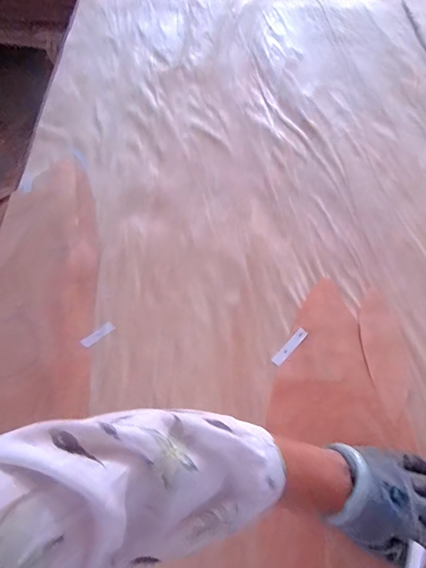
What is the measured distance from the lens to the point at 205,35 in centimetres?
81.5

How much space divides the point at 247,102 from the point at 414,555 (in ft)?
2.435

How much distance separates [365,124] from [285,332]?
0.520 m

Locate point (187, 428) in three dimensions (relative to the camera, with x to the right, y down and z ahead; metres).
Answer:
(-0.018, 0.100, 0.223)

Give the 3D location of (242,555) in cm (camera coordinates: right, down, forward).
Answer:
(3.0, 27.4, 32.5)

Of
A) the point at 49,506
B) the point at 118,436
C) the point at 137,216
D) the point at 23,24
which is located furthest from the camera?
the point at 23,24

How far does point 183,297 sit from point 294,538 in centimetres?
30.4

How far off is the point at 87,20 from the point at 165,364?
89.6 centimetres

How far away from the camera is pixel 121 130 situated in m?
0.625

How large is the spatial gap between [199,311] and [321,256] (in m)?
0.219

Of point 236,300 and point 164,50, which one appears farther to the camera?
point 164,50

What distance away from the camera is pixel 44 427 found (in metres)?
0.176

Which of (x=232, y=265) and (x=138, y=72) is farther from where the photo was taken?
(x=138, y=72)

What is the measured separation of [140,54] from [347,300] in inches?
28.46

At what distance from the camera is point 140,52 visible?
0.756m

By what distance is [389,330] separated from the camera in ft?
1.504

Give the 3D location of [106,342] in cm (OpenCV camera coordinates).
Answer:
(-14.4, 7.8, 43.2)

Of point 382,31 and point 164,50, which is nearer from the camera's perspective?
point 164,50

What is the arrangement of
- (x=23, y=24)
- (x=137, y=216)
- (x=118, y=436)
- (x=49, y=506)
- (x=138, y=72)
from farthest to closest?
(x=23, y=24) → (x=138, y=72) → (x=137, y=216) → (x=118, y=436) → (x=49, y=506)

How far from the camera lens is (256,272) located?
489mm

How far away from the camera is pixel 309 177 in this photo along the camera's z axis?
1.949ft

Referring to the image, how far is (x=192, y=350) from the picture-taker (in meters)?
0.432

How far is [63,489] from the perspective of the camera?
0.159m
